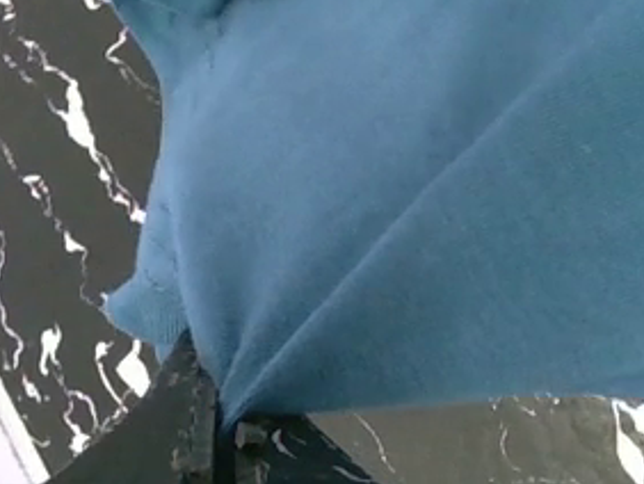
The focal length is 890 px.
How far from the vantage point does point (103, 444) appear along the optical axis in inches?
3.69

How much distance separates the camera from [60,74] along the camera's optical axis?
1.211 ft

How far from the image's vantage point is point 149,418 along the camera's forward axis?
4.03 inches

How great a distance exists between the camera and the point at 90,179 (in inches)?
14.44

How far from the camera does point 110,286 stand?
1.202 ft

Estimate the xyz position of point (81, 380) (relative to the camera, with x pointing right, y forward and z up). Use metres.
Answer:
(-0.105, 0.379, -0.060)

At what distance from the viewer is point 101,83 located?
36.0cm

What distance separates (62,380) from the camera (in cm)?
38.4

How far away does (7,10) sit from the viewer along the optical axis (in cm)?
38.0

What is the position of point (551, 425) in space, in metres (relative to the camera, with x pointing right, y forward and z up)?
(0.072, 0.288, -0.058)

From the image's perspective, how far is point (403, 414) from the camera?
0.31 metres
